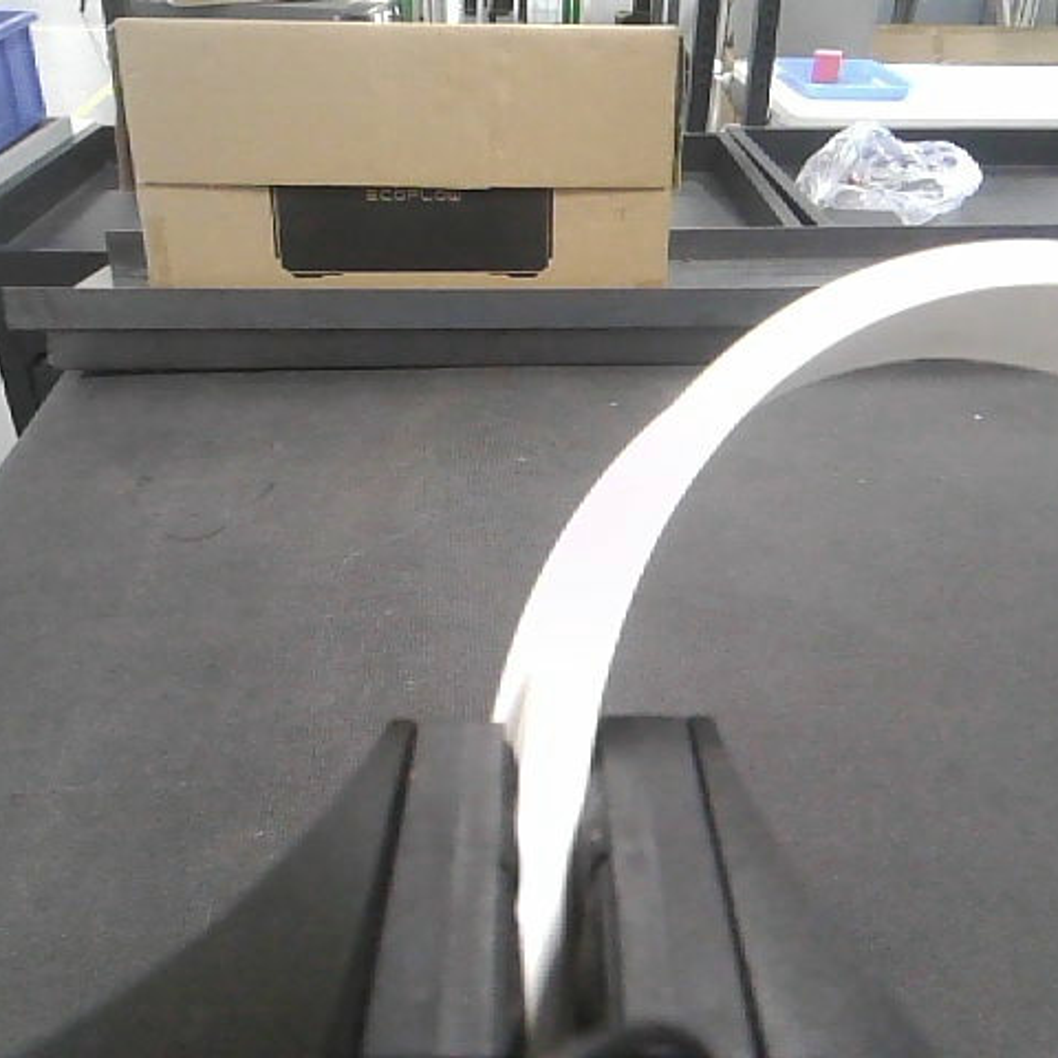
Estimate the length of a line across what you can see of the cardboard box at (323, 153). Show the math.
Physical size ≈ 46.5 cm
Opposite edges: (131, 153), (677, 153)
Size in the image = 677 − 131 = 546 px
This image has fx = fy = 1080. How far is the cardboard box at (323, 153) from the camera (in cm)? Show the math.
Distance = focal length × physical size / size in the image = 1080 × 46.5 / 546 = 92.0 cm
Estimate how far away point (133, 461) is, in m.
0.830
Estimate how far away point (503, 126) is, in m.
0.934
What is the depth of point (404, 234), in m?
0.950
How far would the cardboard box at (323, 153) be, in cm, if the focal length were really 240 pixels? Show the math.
Distance = focal length × physical size / size in the image = 240 × 46.5 / 546 = 20.4 cm
